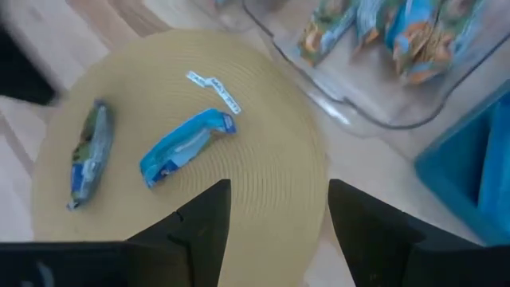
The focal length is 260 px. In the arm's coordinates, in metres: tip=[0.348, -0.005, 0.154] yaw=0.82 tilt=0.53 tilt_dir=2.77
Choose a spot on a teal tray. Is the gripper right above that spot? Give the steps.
Teal tray: pixel (486, 159)
Spot straight below the gripper: (299, 184)
Offset right in the image: about 0.165 m
Offset up in the image: about 0.023 m
Image right, in the arm's axes = (cos(yaw), sin(yaw)) = (cos(0.82), sin(0.82)) = (0.682, 0.731)
Image up, in the arm's axes = (-sin(yaw), cos(yaw)) = (-0.731, 0.682)
Move = offset right * image right + offset up * image up = 0.165 * (0.682, 0.731) + 0.023 * (-0.731, 0.682) = (0.096, 0.136) m
Target = tip + move = (0.348, -0.005) + (0.096, 0.136) = (0.444, 0.131) m
Length of the move = sqrt(0.096^2 + 0.136^2) = 0.166 m
Lined up (within 0.02 m)? 0.166 >= 0.02, so no
